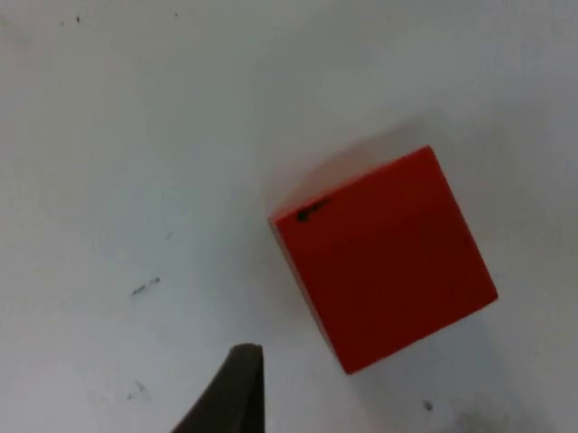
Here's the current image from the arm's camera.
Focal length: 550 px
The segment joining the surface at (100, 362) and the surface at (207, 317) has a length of 4.1 cm.
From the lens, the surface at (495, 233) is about 21.2 cm away.
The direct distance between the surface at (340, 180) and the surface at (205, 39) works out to 7.1 cm.
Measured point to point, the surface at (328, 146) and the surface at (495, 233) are 7.2 cm apart.
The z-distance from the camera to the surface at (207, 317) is 20.3 cm.
